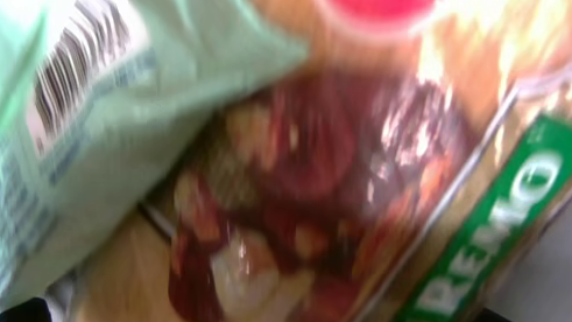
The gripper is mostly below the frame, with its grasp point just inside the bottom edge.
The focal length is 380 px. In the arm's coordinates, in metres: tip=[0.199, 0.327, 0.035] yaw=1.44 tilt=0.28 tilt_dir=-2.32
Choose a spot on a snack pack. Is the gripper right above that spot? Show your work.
Snack pack: pixel (365, 190)
Where the gripper would land: (238, 320)
Offset right in the image: about 0.025 m
Offset up in the image: about 0.043 m
Image right, in the arm's axes = (cos(yaw), sin(yaw)) = (cos(1.44), sin(1.44)) = (0.130, 0.991)
Image up, in the arm's axes = (-sin(yaw), cos(yaw)) = (-0.991, 0.130)
Move = offset right * image right + offset up * image up = 0.025 * (0.130, 0.991) + 0.043 * (-0.991, 0.130) = (-0.039, 0.030) m
New position = tip + move = (0.199, 0.327) + (-0.039, 0.030) = (0.160, 0.357) m
Length of the move = sqrt((-0.039)^2 + 0.030^2) = 0.049 m
Lined up (within 0.02 m)? 0.049 >= 0.02, so no
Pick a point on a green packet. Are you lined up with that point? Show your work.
Green packet: pixel (51, 79)
Where the gripper would land: (238, 320)
Offset right in the image: about -0.026 m
Offset up in the image: about 0.059 m
Image right, in the arm's axes = (cos(yaw), sin(yaw)) = (cos(1.44), sin(1.44)) = (0.130, 0.991)
Image up, in the arm's axes = (-sin(yaw), cos(yaw)) = (-0.991, 0.130)
Move = offset right * image right + offset up * image up = -0.026 * (0.130, 0.991) + 0.059 * (-0.991, 0.130) = (-0.062, -0.018) m
New position = tip + move = (0.199, 0.327) + (-0.062, -0.018) = (0.137, 0.309) m
Length of the move = sqrt((-0.062)^2 + (-0.018)^2) = 0.065 m
Lined up (within 0.02 m)? 0.065 >= 0.02, so no
